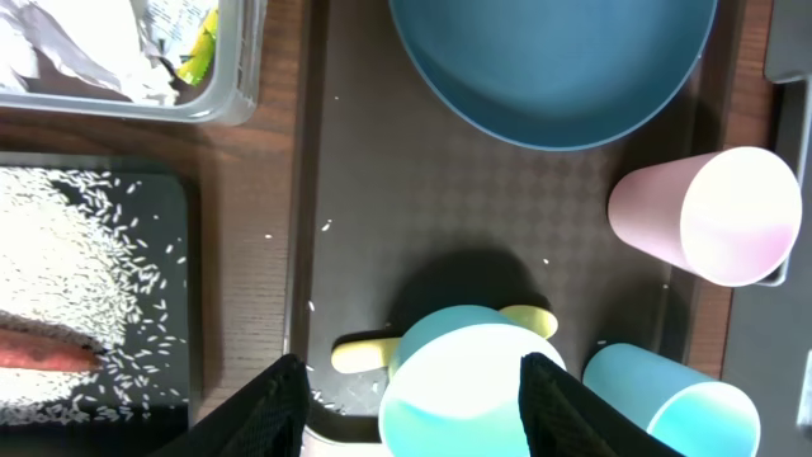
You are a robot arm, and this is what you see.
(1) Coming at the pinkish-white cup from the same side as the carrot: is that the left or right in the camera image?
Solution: Left
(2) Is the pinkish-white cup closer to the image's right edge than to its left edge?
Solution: Yes
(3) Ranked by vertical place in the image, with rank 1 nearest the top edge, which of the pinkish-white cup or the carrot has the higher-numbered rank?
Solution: The carrot
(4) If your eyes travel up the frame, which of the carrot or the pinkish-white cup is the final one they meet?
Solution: The pinkish-white cup
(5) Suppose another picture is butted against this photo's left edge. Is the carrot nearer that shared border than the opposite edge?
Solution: Yes
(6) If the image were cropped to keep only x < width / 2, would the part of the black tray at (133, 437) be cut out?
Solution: No
